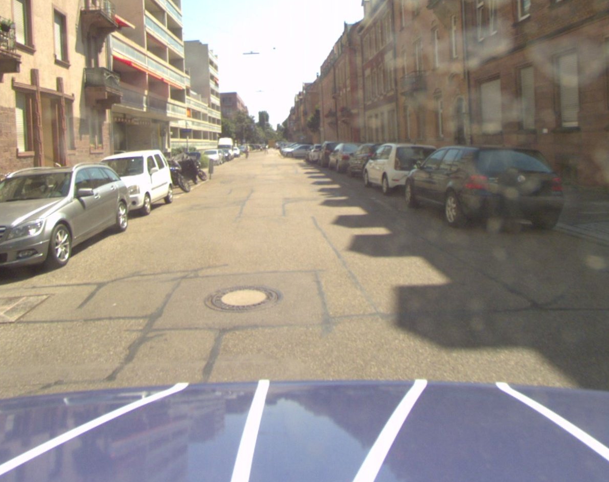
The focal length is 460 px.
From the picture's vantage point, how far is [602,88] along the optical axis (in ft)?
37.5

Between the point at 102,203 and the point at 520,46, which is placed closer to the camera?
the point at 102,203

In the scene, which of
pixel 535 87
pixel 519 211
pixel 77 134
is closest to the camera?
pixel 519 211

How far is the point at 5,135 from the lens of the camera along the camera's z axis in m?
13.2

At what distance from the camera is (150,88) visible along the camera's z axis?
3407 cm

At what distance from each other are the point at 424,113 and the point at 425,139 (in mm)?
1547

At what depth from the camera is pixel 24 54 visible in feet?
45.9

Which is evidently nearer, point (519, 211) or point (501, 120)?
point (519, 211)

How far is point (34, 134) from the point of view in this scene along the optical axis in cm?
1489

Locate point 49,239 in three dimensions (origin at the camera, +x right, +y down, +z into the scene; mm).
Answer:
(-3495, -26, 6143)

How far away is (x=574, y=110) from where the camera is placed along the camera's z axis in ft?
42.7

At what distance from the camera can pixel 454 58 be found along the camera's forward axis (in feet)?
67.0

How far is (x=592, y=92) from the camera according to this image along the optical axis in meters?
11.9

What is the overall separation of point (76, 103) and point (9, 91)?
544 centimetres

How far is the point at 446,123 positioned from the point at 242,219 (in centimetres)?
1534

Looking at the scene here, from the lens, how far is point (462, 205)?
7817mm

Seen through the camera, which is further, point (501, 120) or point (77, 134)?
point (77, 134)

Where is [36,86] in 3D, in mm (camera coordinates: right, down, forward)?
(-9348, -5284, 14660)

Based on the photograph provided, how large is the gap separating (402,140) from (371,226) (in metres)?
23.1

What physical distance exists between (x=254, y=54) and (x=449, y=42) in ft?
57.6

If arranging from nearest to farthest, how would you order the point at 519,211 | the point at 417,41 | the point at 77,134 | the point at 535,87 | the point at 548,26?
the point at 519,211 → the point at 548,26 → the point at 535,87 → the point at 77,134 → the point at 417,41

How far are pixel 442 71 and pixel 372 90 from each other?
16.9m

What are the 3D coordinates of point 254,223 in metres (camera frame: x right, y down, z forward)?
(-1.10, -0.41, 9.77)
